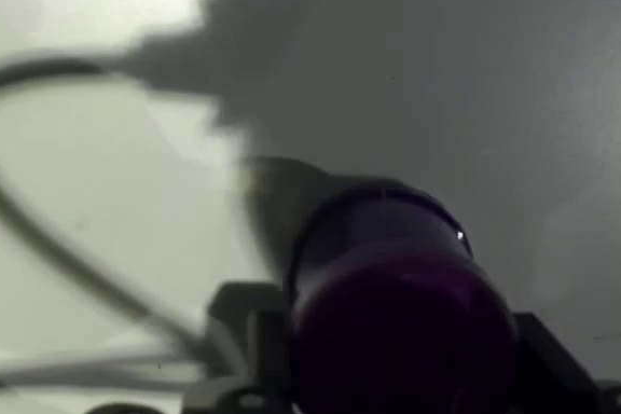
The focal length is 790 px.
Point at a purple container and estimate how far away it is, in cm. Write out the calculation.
Position in the image: (403, 327)
Opposite edges: (291, 328), (512, 319)
Size in the image = sqrt((512 - 291)^2 + (328 - 319)^2) = 221 px
Actual size ≈ 4.0 cm
Depth = focal length * actual size / size in the image = 790 * 4.0 / 221 = 14.3 cm
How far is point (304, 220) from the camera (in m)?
0.201
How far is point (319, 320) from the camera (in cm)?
14.8
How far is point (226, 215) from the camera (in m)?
0.203
